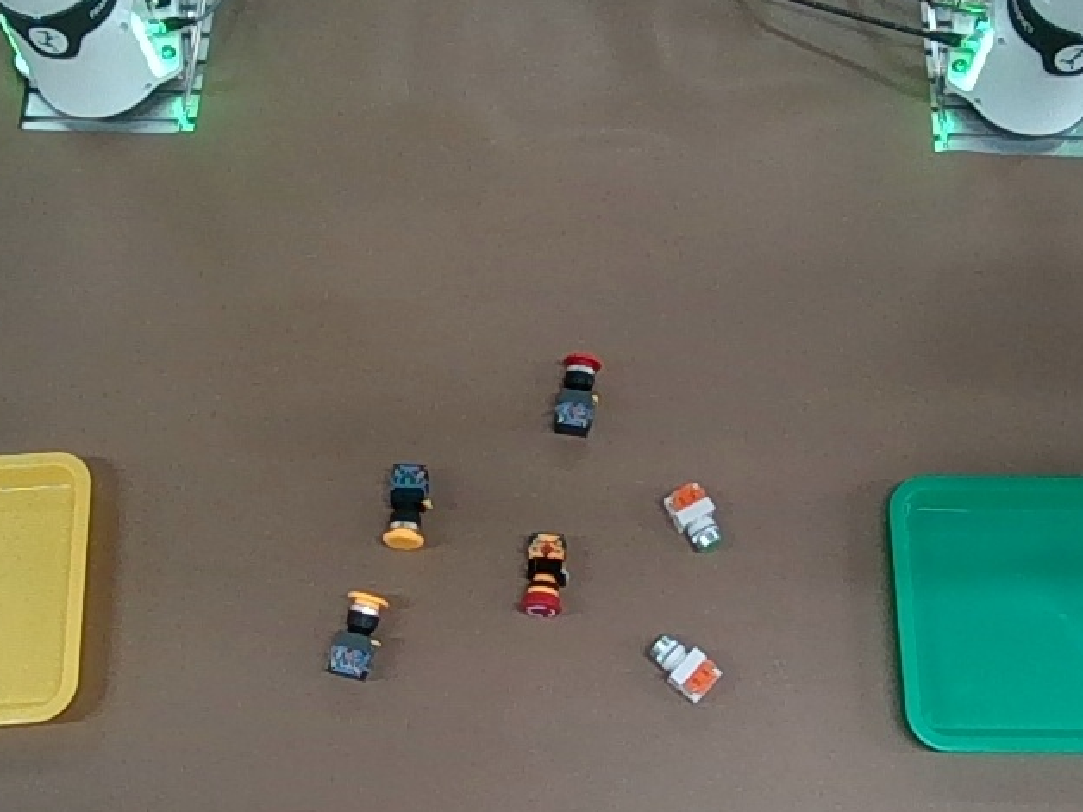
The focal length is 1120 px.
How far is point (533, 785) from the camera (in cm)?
102.7
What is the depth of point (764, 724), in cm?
104.3
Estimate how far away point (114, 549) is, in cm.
109.9
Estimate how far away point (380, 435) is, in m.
1.139
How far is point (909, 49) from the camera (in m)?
1.285
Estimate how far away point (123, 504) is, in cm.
111.2
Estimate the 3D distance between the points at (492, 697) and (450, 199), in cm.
54.4
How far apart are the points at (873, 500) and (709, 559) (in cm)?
17.5
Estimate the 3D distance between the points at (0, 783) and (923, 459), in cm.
93.1
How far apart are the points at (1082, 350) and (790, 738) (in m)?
0.516
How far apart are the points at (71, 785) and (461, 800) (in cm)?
35.5
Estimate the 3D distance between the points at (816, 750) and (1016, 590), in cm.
25.4
